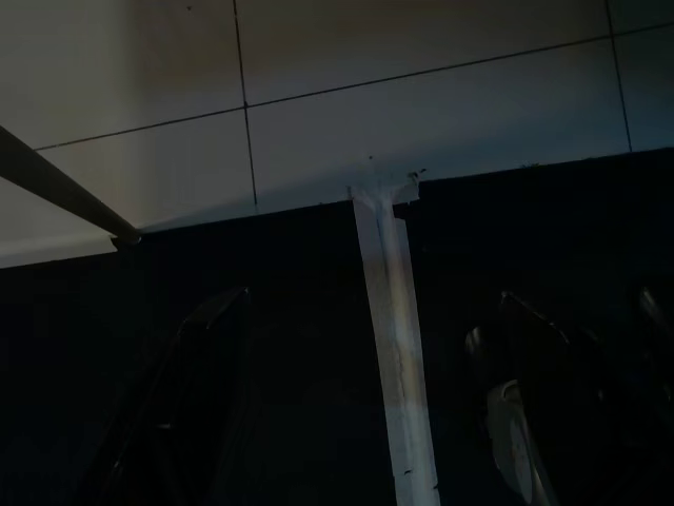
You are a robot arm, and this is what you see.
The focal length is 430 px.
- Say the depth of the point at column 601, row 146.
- 0.608 metres
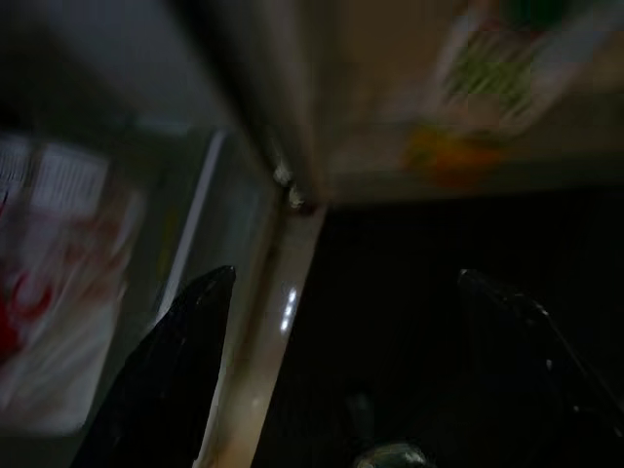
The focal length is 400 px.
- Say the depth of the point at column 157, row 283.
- 0.383 metres
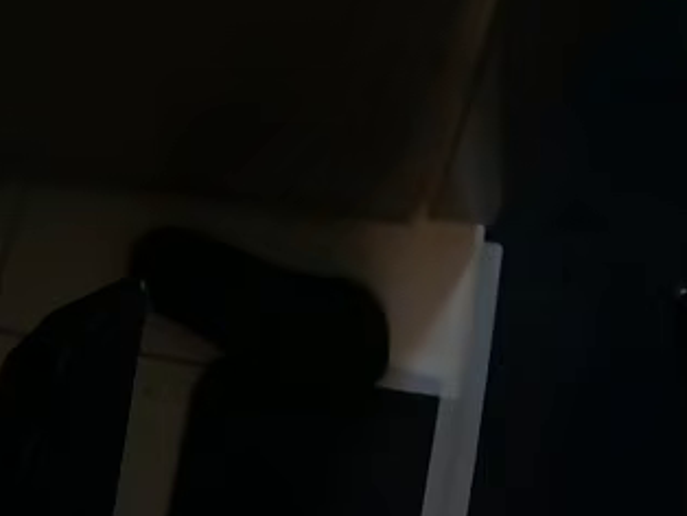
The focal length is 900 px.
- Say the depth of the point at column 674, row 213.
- 0.644 metres
